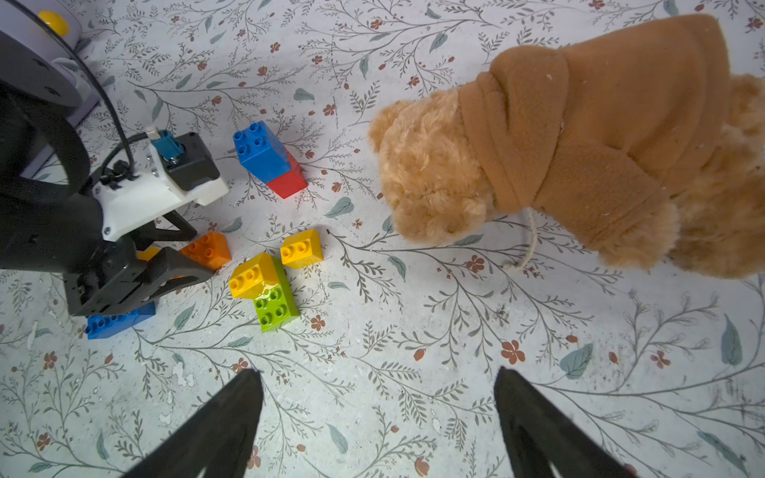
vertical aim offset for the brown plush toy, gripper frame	Up by 2.7 inches.
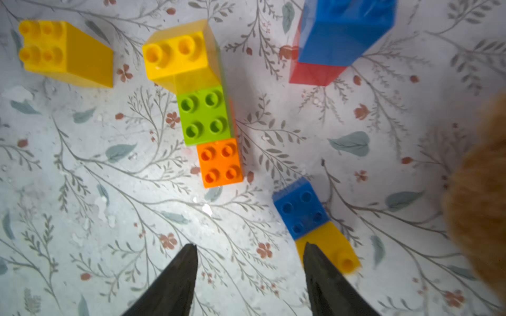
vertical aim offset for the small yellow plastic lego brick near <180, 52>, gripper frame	Up by 3.6 inches.
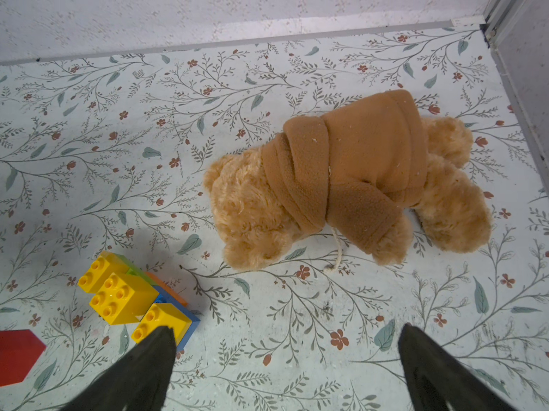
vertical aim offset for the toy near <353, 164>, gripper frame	Up by 1.0 inches.
